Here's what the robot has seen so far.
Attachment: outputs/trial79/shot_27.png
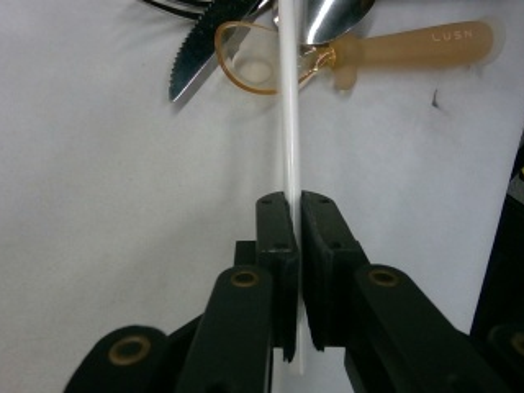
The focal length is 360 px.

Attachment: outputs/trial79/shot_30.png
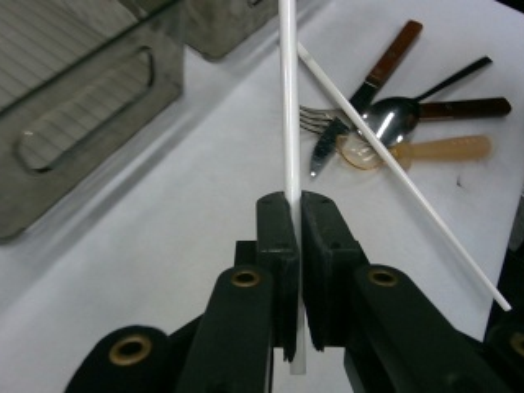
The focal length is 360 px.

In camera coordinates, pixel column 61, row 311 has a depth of 175 millimeters.
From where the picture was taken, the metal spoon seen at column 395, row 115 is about 261 millimeters away.
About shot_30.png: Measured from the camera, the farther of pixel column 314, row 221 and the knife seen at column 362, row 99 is the knife seen at column 362, row 99.
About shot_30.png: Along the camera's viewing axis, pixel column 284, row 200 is 102 millimeters out.
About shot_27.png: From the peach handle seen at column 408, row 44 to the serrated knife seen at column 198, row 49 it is 86 millimeters.
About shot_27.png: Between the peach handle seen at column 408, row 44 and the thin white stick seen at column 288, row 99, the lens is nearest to the thin white stick.
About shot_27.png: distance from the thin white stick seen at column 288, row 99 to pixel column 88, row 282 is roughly 82 millimeters
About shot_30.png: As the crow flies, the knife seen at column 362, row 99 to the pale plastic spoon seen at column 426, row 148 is 60 millimeters.
